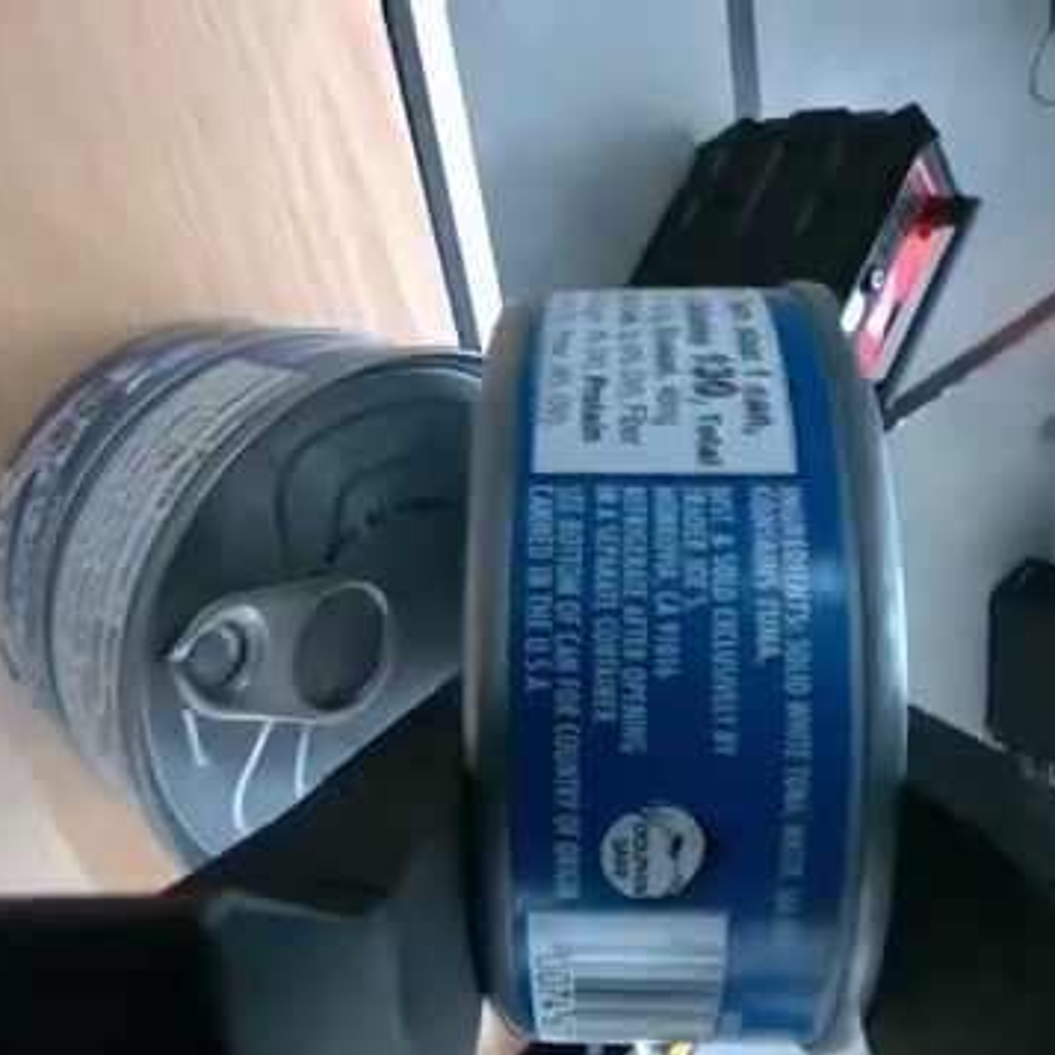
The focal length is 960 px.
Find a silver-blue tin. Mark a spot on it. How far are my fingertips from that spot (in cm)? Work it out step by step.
Where the fingertips would meet: pixel (663, 698), depth ≈ 10.9 cm
Silver-blue tin: pixel (687, 651), depth ≈ 7.3 cm
Forward = object depth - fingertip depth = 7.3 - 10.9 = -3.6 cm
Right of the fingertips ≈ -0.2 cm
Down from the fingertips ≈ -1.0 cm
Straight-line distance = √(forward² + right² + down²) = √((-3.6)² + (-0.2)² + (-1.0)²) = 3.7 cm
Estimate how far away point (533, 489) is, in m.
0.079
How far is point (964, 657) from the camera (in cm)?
290.5
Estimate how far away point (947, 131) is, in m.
2.061
